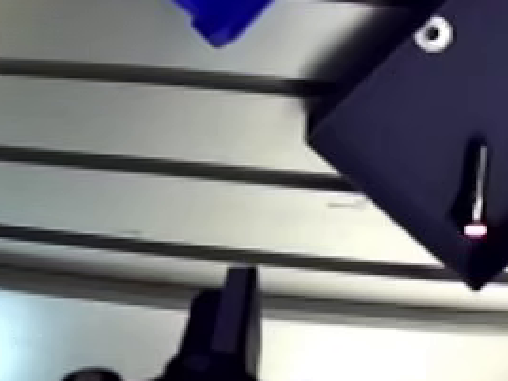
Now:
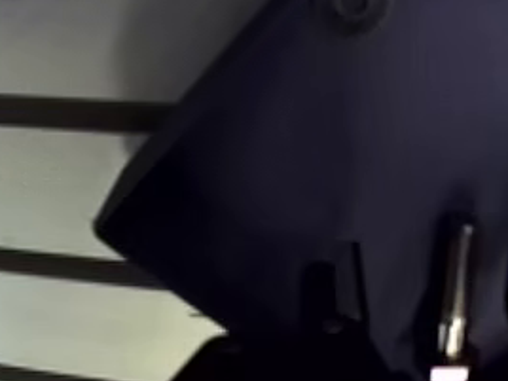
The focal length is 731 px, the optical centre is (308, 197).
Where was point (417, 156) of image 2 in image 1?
[459, 111]
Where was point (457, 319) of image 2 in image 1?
[478, 198]
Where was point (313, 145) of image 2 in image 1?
[408, 104]
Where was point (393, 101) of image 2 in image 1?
[448, 82]
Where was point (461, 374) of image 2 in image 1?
[482, 229]
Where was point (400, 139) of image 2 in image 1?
[451, 102]
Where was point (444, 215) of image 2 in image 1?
[471, 142]
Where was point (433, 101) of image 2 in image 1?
[467, 83]
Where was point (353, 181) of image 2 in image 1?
[427, 123]
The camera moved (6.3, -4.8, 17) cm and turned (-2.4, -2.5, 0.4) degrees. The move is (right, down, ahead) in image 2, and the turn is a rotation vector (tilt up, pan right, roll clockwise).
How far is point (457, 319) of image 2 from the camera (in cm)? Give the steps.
Same point in image 1: (478, 198)
Lens distortion: small
Without the rotation = (478, 198) rotated by (2.4, 2.5, -0.4) degrees = (512, 166)
Parallax in y = 166 - 319 = -153 px
Pixels from centre = 166 - 197 = -31 px
Depth = (focal length × move down - pixels from centre × move ahead) / parallax = (731 × (-4.8) - (-31) × 17) / (-153) = (-3508.8 - (-527)) / (-153) = -2981.8 / (-153) = 19.5 cm
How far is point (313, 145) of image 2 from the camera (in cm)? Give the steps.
Same point in image 1: (408, 104)
Lens distortion: small
Without the rotation = (408, 104) rotated by (2.4, 2.5, -0.4) degrees = (441, 71)
Parallax in x = 441 - 313 = 128 px
Pixels from centre = 441 - 308 = 133 px
Depth = (focal length × move right - pixels from centre × move ahead) / parallax = (731 × 6.3 - 133 × 17) / 128 = (4605.3 - 2261) / 128 = 2344.3 / 128 = 18.3 cm
